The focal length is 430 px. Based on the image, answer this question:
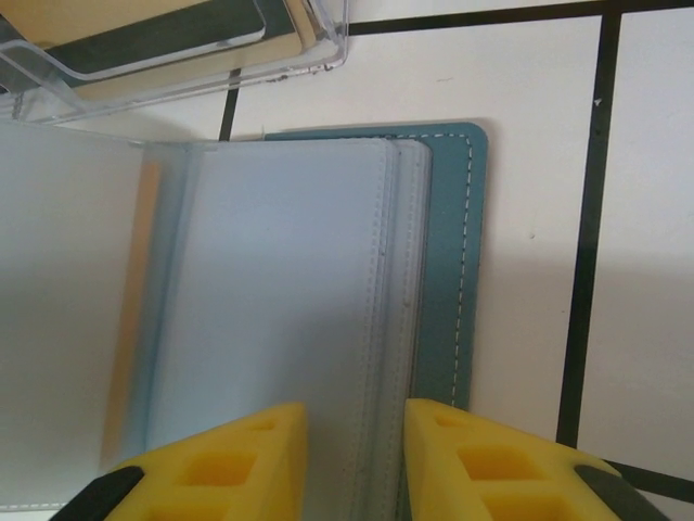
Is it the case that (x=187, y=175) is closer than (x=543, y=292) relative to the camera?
No

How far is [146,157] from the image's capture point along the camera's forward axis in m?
0.117

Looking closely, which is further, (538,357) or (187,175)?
(187,175)

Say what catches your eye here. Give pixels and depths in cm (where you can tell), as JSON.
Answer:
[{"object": "clear box", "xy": [316, 49]}, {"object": "tan card", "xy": [133, 327], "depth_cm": 11.3}]

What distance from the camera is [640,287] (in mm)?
87

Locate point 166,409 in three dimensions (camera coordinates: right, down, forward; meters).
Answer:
(-0.046, 0.036, 0.108)

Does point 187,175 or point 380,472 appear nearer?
point 380,472

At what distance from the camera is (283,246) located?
103 mm

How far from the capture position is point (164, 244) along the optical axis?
0.115 metres

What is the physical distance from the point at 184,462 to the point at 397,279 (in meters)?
0.053

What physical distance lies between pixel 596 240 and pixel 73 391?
12.8 centimetres

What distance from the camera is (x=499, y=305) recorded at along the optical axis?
9.5 cm

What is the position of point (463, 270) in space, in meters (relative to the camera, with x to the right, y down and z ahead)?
(0.026, 0.001, 0.094)

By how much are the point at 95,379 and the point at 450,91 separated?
115 millimetres

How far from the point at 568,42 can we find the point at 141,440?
14.3 centimetres

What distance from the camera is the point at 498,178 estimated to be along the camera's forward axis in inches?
3.91

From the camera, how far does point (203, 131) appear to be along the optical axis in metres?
0.132

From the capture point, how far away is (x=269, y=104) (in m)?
0.124
